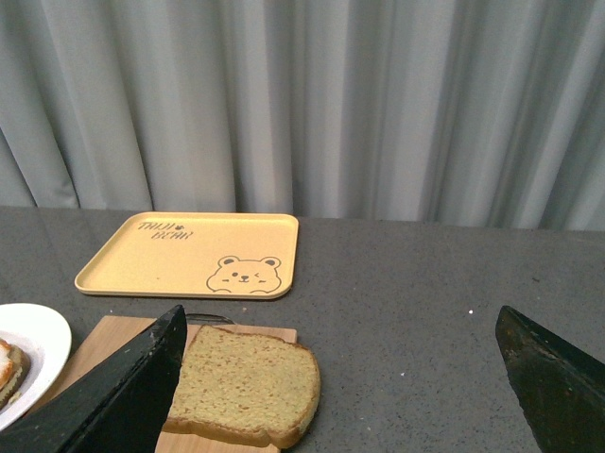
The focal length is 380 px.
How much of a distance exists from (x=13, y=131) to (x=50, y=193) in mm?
127

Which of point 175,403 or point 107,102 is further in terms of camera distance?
point 107,102

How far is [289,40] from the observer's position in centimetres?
59.6

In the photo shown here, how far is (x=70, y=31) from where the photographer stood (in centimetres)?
55.7

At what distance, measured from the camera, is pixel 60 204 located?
2.450ft

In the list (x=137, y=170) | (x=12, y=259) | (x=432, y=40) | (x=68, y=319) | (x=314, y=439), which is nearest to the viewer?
(x=314, y=439)

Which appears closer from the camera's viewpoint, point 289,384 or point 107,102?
point 289,384

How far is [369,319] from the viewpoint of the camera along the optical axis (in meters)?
0.481

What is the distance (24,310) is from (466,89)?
0.713 meters

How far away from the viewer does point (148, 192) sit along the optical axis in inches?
29.11

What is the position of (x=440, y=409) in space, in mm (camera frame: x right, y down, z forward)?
(136, 177, 372)

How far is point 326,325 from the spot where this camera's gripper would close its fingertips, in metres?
0.386

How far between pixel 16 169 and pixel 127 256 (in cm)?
32.7

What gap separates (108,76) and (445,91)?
21.45 inches

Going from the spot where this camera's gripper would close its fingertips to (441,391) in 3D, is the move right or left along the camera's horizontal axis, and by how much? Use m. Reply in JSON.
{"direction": "right", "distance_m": 0.137}

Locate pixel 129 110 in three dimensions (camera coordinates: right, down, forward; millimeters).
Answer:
(-307, -214, 663)

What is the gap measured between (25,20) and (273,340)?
637 mm

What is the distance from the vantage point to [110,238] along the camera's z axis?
65.7cm

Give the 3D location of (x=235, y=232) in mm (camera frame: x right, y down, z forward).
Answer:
(-119, 3, 671)

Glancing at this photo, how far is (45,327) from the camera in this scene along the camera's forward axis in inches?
16.99

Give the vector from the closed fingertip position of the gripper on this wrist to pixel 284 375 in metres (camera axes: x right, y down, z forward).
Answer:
(-0.026, 0.120, 0.269)

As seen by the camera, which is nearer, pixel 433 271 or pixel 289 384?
pixel 289 384

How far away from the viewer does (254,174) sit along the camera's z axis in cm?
69.7

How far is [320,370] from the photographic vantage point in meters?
0.413

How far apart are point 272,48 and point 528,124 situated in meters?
0.443

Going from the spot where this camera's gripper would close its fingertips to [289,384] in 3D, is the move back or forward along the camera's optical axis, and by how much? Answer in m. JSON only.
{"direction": "forward", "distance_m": 0.260}

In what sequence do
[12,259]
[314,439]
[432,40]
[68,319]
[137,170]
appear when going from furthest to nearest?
[137,170], [12,259], [432,40], [68,319], [314,439]
